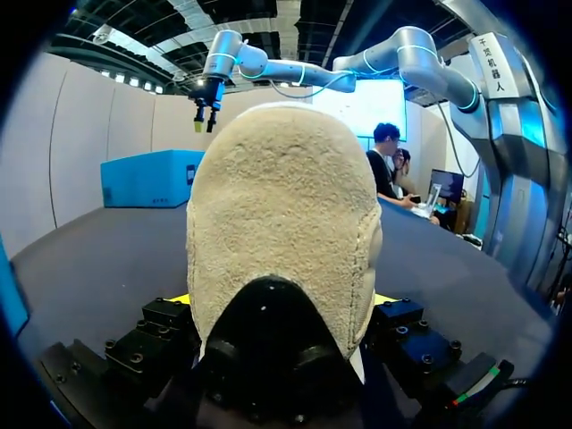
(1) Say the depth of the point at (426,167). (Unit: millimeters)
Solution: Around 2019 mm.
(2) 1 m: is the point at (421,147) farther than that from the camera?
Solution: Yes.
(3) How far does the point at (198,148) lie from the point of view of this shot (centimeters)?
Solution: Around 245.1 cm.
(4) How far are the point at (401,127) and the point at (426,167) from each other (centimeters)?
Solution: Around 109.4 cm.
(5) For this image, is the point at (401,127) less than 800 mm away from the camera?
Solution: No.
